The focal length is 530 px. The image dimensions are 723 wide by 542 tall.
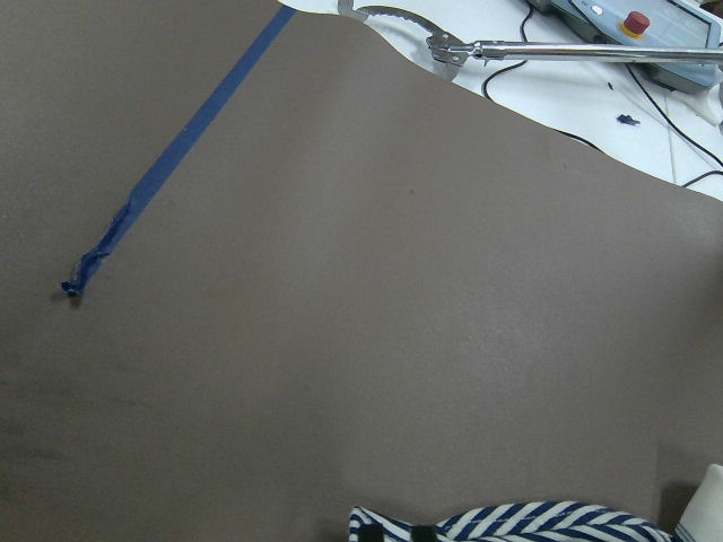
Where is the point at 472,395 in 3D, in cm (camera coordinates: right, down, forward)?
(5.2, 5.7, 24.5)

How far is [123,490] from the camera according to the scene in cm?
18.4

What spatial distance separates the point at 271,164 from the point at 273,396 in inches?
5.07

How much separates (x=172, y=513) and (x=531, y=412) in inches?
6.37

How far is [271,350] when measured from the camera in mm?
228

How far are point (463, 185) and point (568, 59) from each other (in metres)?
0.37

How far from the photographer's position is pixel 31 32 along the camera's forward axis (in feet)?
0.93

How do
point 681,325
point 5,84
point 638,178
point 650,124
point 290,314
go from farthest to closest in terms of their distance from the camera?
point 650,124
point 638,178
point 681,325
point 5,84
point 290,314

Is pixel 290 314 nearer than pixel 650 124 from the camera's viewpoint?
Yes

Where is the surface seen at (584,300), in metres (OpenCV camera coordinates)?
(0.126, 0.015, 0.299)

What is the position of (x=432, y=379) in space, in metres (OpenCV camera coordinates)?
(0.032, 0.049, 0.244)

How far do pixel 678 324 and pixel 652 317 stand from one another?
0.059ft

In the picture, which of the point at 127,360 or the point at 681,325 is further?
the point at 681,325

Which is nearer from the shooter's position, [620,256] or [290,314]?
[290,314]

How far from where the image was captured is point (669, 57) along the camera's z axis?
626mm

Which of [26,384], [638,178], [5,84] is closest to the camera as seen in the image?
[26,384]

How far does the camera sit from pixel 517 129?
366 millimetres

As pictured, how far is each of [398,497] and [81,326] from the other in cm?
14.4

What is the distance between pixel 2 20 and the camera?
28.2 cm

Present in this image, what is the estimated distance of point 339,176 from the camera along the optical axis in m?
0.29

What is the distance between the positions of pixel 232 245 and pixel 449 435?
0.13 meters

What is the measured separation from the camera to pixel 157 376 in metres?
0.21

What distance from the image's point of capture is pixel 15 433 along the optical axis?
7.22 inches
